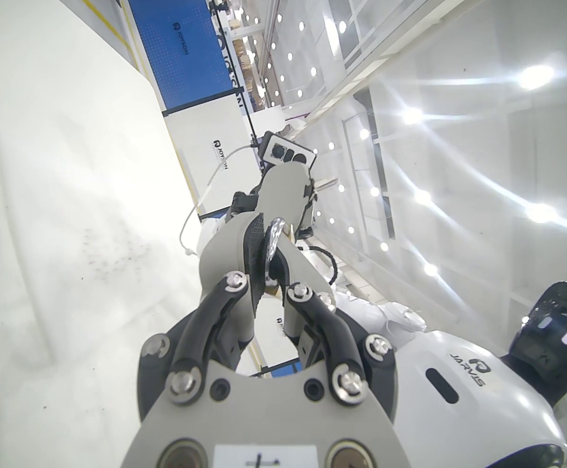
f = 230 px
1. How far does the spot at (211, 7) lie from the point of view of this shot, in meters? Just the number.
2.52
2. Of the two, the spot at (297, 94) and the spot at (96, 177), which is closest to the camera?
spot at (96, 177)
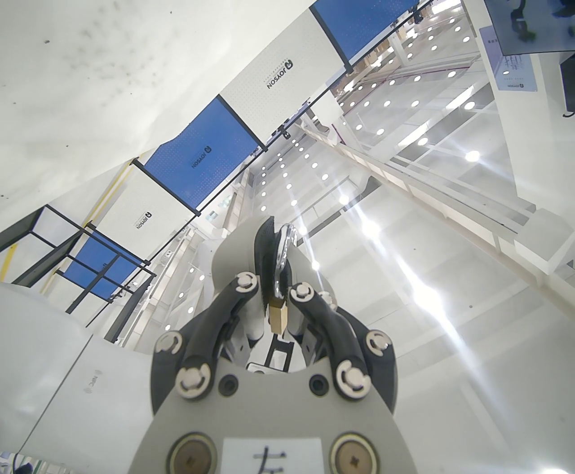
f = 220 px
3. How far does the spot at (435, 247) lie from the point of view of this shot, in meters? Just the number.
7.49
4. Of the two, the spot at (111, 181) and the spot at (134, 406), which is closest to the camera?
spot at (134, 406)
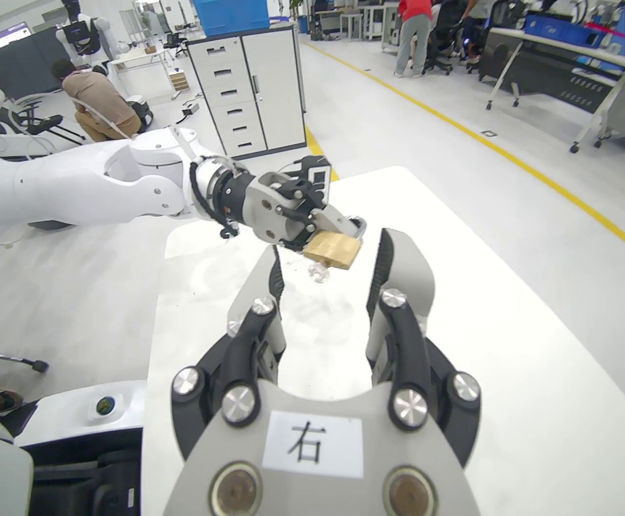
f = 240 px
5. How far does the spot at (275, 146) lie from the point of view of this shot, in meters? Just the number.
2.24
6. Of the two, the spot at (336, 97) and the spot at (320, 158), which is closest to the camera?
spot at (320, 158)
